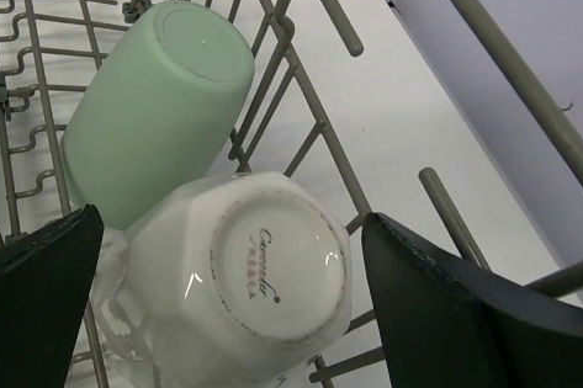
Which half of the picture (right or left) would you mask so that the pale green cup disappears? -> Left
If detections are sorted by top-left-origin y in descending order, which comes first, the pale green cup or the white mug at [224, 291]? -> The white mug
Which image direction, left or right, takes a centred tool away from the pale green cup? -> Right
